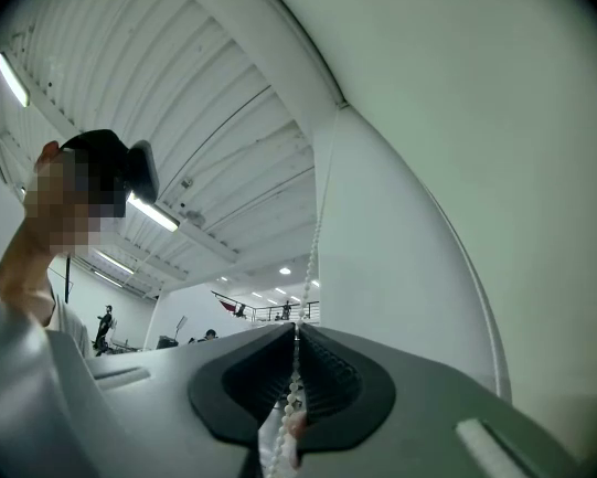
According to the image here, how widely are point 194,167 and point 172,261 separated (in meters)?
2.431

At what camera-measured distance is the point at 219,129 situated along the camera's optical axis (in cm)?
110.7

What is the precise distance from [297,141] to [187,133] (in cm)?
92.4

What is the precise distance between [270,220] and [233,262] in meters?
1.022

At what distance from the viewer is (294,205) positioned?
1693 mm

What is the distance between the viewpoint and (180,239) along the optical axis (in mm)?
2257

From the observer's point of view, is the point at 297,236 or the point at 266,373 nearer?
the point at 266,373

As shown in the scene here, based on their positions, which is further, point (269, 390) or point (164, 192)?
point (164, 192)

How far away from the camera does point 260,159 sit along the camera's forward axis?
131.9cm

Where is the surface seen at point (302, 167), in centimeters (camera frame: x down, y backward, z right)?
(-61.0, -135.7, 3.7)

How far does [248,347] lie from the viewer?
0.072 meters

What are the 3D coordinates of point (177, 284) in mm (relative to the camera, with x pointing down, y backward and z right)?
(1043, -3334, -2863)

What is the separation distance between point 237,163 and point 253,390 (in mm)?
1563

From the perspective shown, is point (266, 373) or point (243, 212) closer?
point (266, 373)

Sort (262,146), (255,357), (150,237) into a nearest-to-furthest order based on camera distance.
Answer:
(255,357) < (262,146) < (150,237)

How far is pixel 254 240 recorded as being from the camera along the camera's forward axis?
86.59 inches

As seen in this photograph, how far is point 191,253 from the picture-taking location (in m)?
2.570

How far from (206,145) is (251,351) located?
1598mm

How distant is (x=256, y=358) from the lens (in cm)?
6.9

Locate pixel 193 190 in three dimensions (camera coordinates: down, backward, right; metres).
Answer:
(-0.520, -1.565, -1.105)

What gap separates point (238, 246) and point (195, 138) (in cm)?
152.6

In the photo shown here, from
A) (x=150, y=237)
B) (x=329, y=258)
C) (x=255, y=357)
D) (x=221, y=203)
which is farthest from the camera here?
(x=150, y=237)

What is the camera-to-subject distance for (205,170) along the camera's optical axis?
1.392 meters
